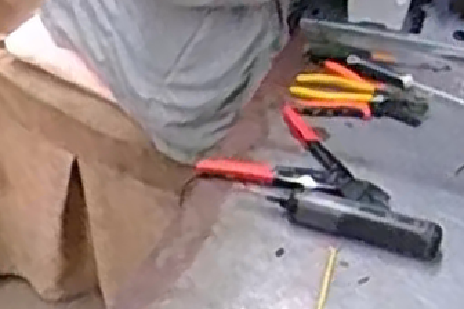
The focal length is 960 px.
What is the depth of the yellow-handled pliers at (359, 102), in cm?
115.4
